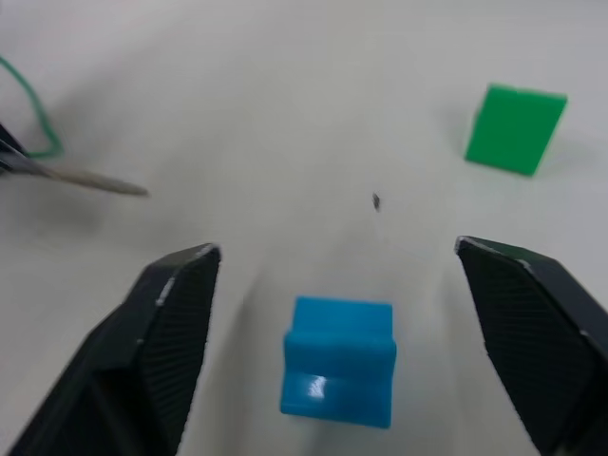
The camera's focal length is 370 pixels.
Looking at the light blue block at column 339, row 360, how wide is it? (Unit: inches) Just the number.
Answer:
1.2
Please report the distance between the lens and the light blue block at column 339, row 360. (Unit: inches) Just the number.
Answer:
4.0
